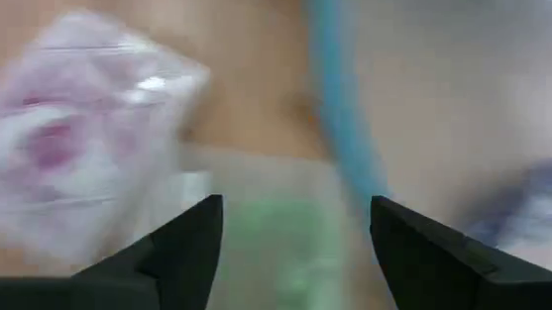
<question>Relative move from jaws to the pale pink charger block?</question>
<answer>Approximately 3.9in left, 0.8in up and 1.7in forward.</answer>
